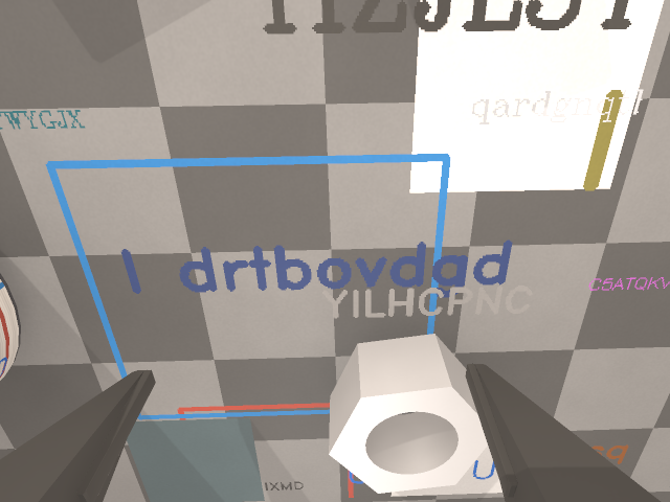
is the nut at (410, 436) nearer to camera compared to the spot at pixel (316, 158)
no
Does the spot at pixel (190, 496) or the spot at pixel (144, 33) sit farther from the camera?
spot at pixel (190, 496)
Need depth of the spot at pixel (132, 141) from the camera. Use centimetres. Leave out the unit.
9.5
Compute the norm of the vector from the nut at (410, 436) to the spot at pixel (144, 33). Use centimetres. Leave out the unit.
12.3
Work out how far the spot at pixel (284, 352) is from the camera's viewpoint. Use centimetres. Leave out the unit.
12.2
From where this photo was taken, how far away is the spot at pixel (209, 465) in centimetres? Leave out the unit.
14.6
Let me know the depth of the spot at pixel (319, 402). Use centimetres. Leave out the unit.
13.2
